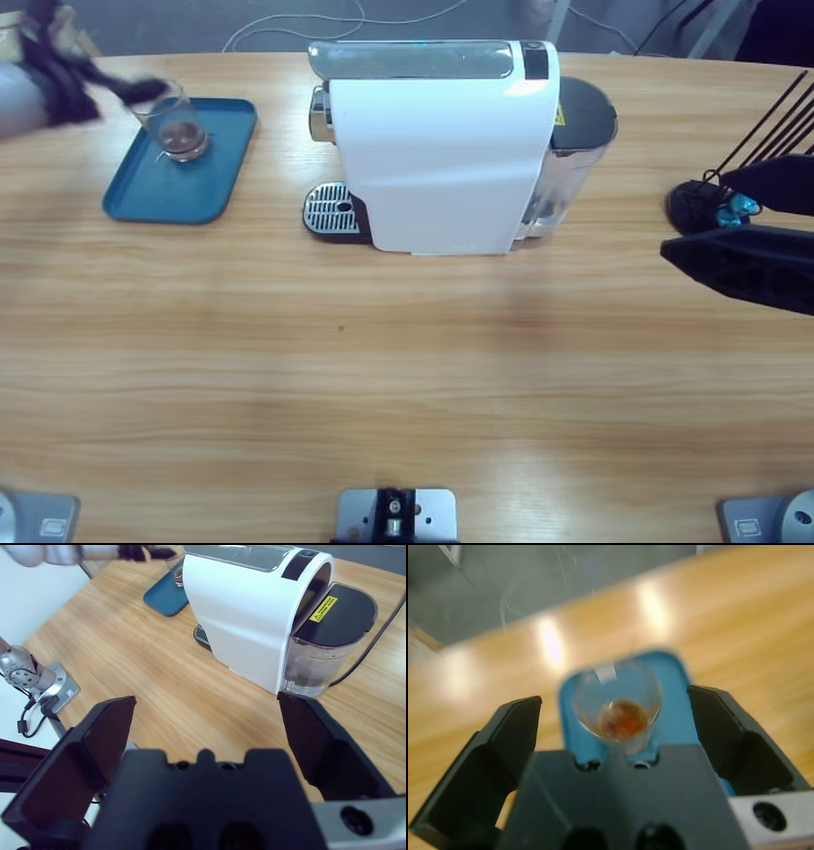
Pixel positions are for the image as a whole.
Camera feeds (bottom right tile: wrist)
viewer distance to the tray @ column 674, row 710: 9.1 in
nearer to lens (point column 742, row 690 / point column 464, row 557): point column 742, row 690
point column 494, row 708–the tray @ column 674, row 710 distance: 9.9 in
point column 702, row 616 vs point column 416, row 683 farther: point column 416, row 683
